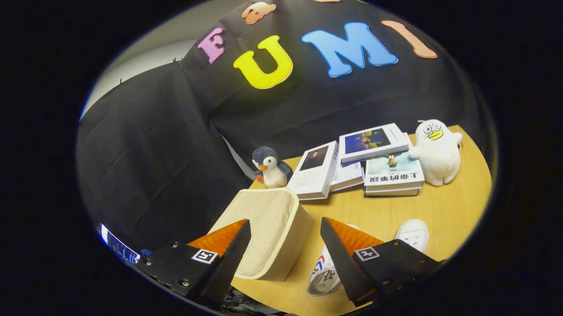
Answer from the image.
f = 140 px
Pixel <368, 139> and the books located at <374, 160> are 107 millimetres apart.
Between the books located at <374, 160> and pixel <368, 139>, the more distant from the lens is pixel <368, 139>.
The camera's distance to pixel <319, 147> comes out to 596 millimetres.
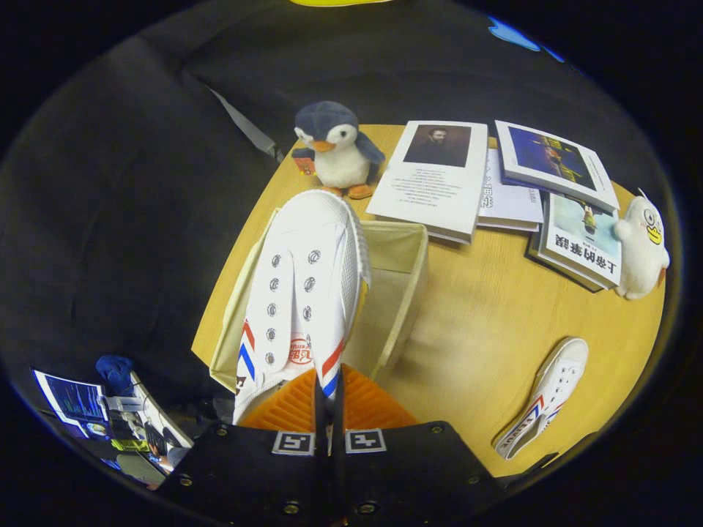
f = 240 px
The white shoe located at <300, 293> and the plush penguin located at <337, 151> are 322 millimetres apart.
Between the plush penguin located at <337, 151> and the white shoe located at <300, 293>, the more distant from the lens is the plush penguin.
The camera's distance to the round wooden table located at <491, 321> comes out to 313 millimetres.
